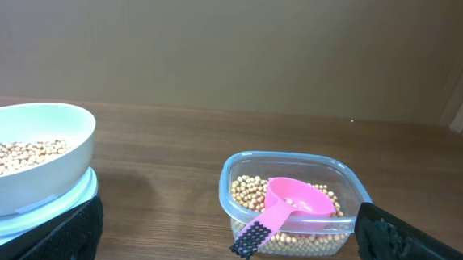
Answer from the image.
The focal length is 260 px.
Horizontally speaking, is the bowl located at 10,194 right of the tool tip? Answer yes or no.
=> no
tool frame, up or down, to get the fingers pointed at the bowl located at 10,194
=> down
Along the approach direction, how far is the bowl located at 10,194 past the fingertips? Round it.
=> 11 centimetres
